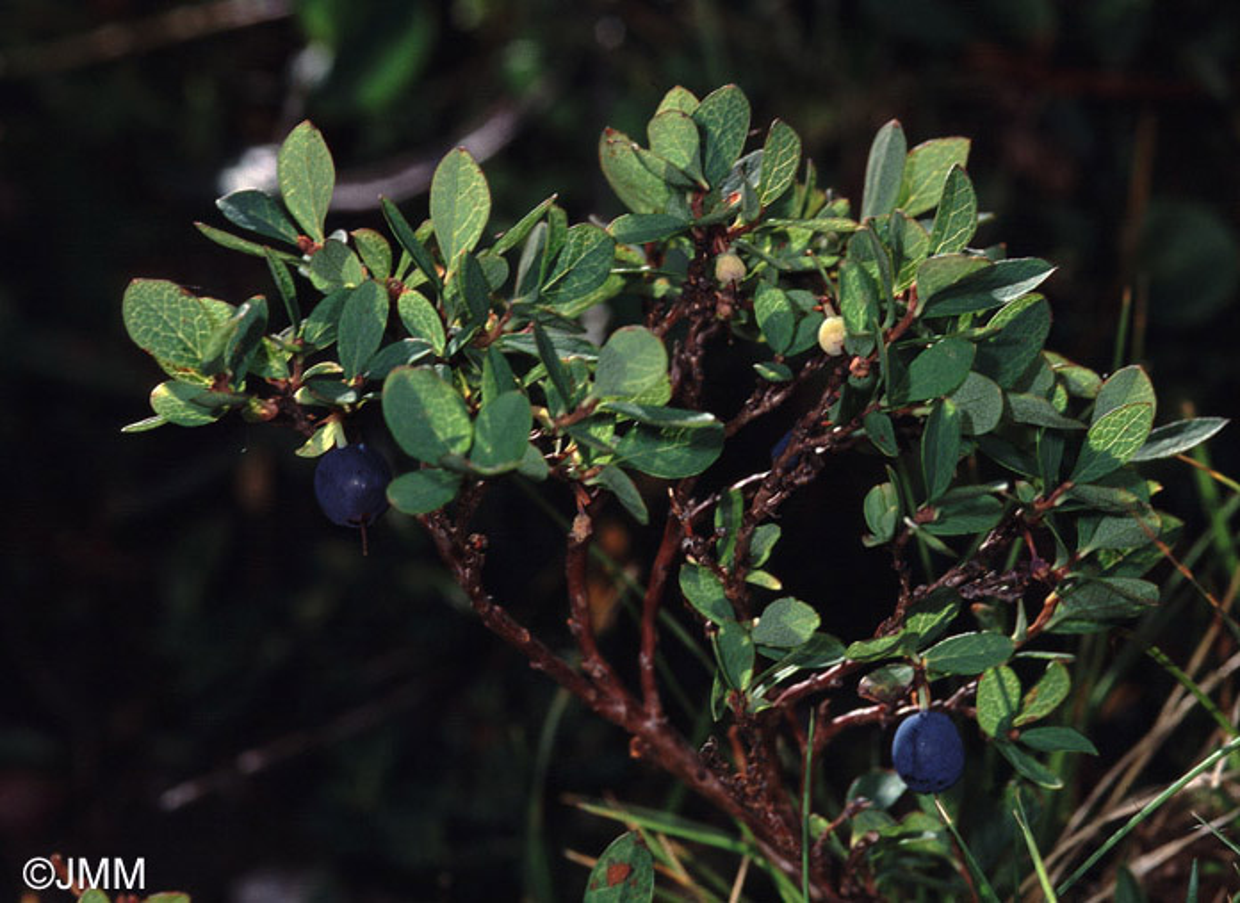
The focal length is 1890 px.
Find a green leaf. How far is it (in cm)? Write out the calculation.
Position in the image: (986, 287)
Endpoints: (923, 307), (1053, 268)
Size in pixels = sqrt((1053 - 923)^2 + (307 - 268)^2) = 136 px
Actual size: about 1.4 cm
Depth = focal length * actual size / size in pixels = 1890 * 1.4 / 136 = 19.5 cm
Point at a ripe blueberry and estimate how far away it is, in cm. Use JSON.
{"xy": [927, 752], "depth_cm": 20.2}
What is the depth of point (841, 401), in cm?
20.3
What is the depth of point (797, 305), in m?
0.209
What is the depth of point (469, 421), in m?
0.185
